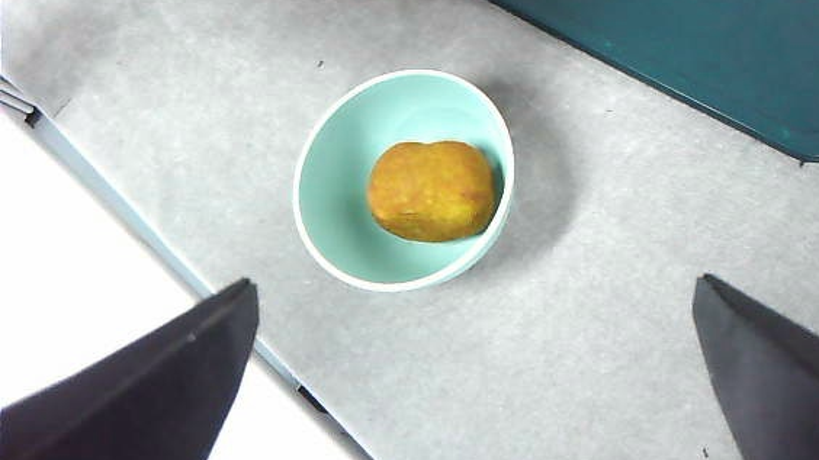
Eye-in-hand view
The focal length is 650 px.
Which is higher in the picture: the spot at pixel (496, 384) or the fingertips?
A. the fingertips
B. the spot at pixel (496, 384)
A
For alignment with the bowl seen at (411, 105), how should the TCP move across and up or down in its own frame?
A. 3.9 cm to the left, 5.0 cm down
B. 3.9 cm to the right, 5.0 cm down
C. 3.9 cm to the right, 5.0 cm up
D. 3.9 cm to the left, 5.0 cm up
A
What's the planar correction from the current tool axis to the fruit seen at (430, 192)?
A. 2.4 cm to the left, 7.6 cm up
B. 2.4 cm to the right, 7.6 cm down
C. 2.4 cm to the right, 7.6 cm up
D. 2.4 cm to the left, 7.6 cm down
D
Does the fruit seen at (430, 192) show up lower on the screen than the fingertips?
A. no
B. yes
A
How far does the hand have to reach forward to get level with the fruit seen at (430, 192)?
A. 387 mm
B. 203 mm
B
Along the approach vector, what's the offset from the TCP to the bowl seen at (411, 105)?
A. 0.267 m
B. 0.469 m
A
